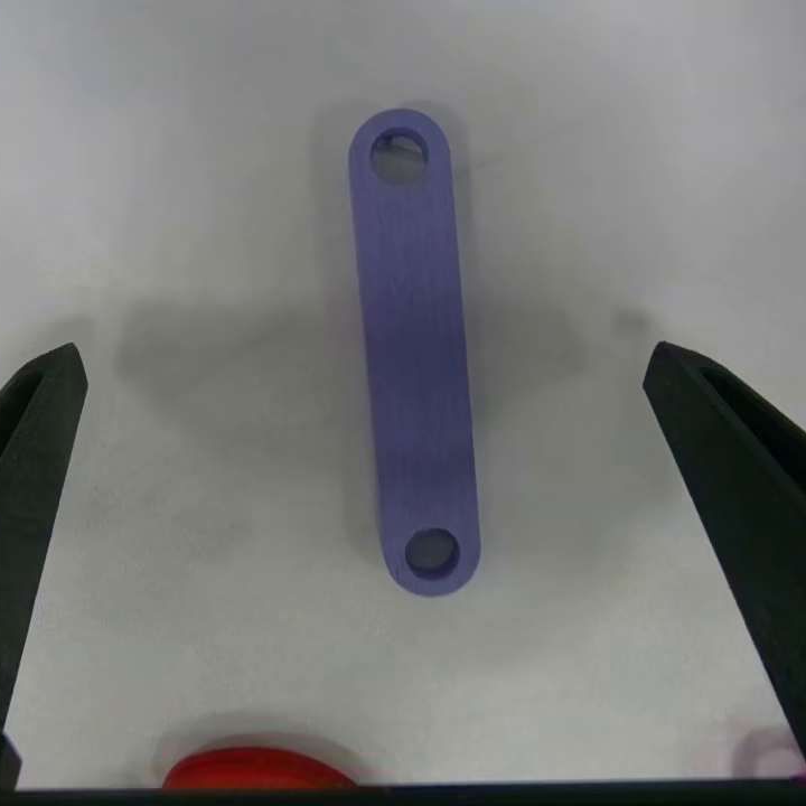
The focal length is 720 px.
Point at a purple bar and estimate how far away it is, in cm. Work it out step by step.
Location: (405, 227)
Opposite edges: (395, 110), (435, 595)
Span in pixels = √((435 − 395)² + (595 − 110)²) = 487 px
True span ≈ 8.7 cm
Depth = focal length × true span / span in pixels = 720 × 8.7 / 487 = 12.9 cm
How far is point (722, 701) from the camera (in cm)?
14.4
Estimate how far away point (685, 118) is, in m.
0.134
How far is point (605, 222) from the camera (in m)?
0.135
